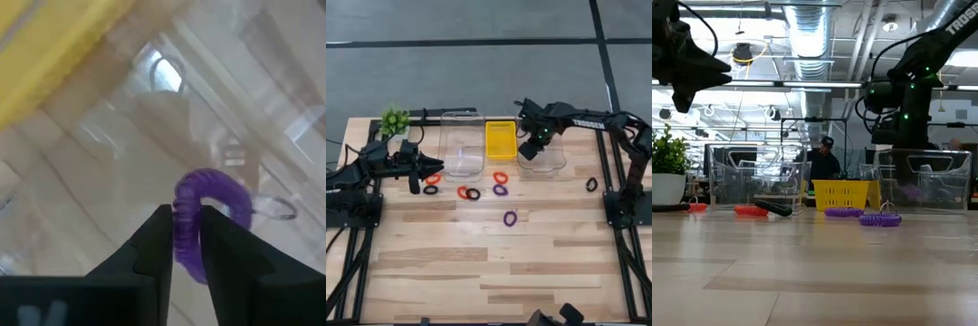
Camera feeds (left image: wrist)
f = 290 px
[INFO] depth of the purple spring keychain at (188, 211): 10.7cm
[INFO] depth to the surface at (188, 125): 15.8cm
[INFO] direct distance the surface at (30, 137)–the purple spring keychain at (188, 211): 10.1cm
[INFO] the surface at (30, 137) depth: 15.8cm
[INFO] viewer distance to the surface at (307, 195): 16.5cm
[INFO] the surface at (209, 25) camera range: 15.1cm
[INFO] dist the surface at (184, 160) to the surface at (307, 195): 7.1cm
[INFO] depth to the surface at (252, 261): 6.5cm
